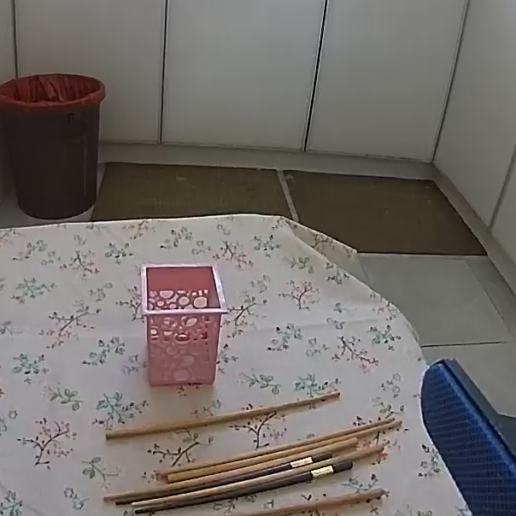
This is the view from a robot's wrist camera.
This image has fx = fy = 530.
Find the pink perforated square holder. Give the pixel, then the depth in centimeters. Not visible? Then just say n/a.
(182, 323), 47.5cm
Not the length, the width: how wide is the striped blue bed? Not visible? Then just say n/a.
n/a
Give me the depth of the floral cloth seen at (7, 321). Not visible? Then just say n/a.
Around 57.7cm
